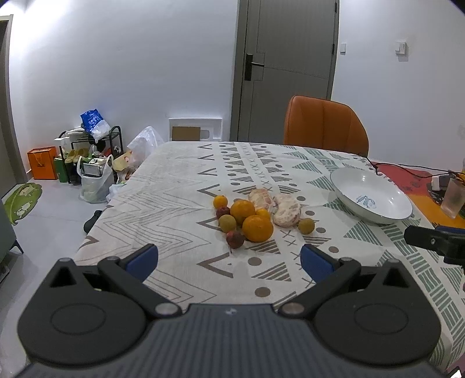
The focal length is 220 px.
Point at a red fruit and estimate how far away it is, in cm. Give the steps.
Position in the image: (234, 239)
Opposite edges: (229, 231), (240, 246)
Apparent size = sqrt((240 - 229)^2 + (246 - 231)^2) = 19 px
Real size ≈ 2.5 cm
Depth = focal length * real size / apparent size = 220 * 2.5 / 19 = 28.9 cm
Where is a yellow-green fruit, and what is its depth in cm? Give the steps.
Position in the image: (226, 222)
Opposite edges: (219, 226), (235, 220)
Apparent size = sqrt((235 - 219)^2 + (226 - 220)^2) = 17 px
Real size ≈ 2.5 cm
Depth = focal length * real size / apparent size = 220 * 2.5 / 17 = 32.4 cm
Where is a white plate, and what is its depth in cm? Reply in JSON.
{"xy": [368, 194], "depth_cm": 43.4}
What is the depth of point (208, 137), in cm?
181.1
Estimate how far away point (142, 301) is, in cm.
6.1
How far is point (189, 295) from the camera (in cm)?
21.6
